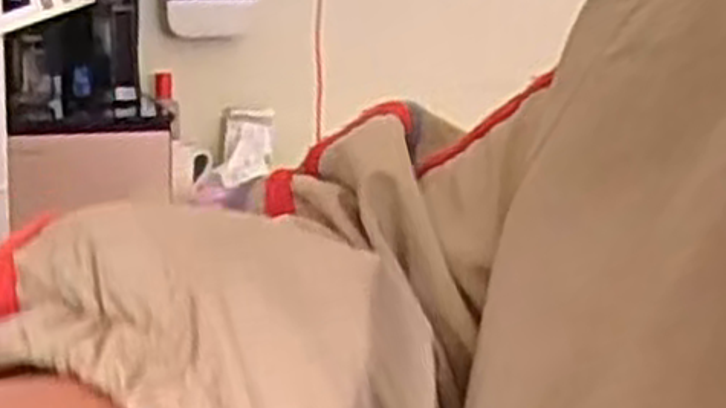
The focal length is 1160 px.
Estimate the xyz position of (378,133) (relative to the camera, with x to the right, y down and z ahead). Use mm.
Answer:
(5, -22, 359)

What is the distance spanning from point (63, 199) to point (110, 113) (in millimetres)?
185

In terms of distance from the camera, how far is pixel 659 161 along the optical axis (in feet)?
0.877

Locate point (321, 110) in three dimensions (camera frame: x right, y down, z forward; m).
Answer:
(-0.077, -0.173, 2.154)

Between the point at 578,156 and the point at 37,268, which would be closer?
the point at 37,268

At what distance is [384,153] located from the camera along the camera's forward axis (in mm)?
358

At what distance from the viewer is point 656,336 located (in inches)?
9.88

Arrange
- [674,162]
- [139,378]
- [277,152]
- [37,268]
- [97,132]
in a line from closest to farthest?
[139,378] < [37,268] < [674,162] < [97,132] < [277,152]

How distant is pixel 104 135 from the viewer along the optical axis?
177.1cm

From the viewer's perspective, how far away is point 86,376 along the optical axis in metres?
0.203

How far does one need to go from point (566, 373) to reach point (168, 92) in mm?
1760

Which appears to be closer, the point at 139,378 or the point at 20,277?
the point at 139,378

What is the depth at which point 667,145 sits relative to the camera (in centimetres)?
26.7

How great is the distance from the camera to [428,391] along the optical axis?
0.290m

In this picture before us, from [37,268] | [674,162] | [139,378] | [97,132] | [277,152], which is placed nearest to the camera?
[139,378]

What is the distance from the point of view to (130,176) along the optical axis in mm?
1850

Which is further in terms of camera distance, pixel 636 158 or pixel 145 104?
pixel 145 104

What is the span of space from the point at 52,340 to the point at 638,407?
127 mm

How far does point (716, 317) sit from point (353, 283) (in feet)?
0.251

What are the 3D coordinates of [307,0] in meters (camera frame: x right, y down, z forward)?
(-0.103, -0.380, 2.162)

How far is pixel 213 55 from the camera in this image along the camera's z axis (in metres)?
2.087

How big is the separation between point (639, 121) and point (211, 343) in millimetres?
116

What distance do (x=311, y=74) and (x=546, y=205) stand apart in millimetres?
1923
